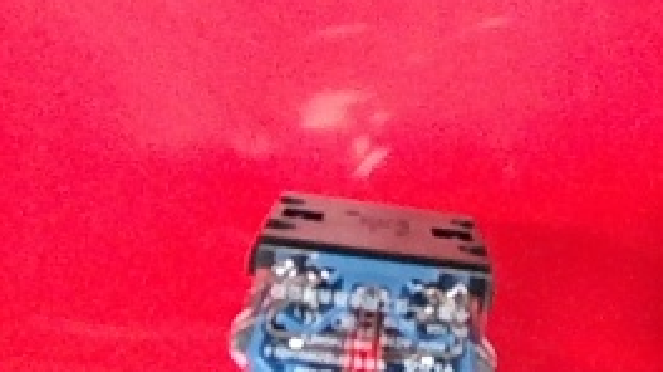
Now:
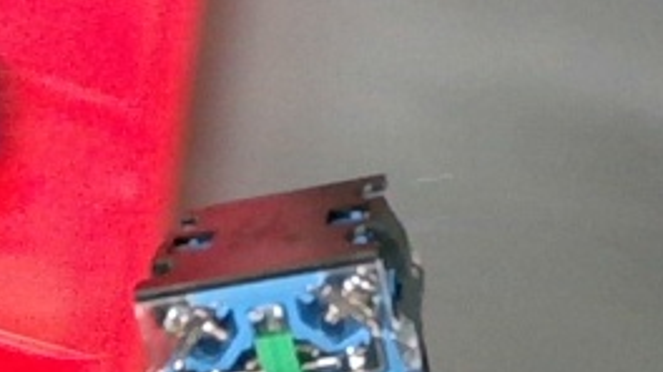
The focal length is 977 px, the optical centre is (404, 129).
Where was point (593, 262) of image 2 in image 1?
out of view
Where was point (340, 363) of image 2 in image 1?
moved
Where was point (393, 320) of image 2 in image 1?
moved
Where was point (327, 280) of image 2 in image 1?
moved
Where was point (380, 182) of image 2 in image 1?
moved
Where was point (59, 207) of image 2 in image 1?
out of view
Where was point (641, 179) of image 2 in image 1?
out of view
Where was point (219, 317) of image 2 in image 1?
moved
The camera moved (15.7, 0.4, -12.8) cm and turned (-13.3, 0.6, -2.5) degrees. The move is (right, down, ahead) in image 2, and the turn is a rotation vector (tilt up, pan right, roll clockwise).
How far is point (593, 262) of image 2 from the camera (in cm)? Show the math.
In image 1: out of view, so can't triangulate
Depth by eye ≈ 34.6 cm
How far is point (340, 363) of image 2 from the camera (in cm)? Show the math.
In image 1: it moved, so can't triangulate
Depth by eye ≈ 13.3 cm
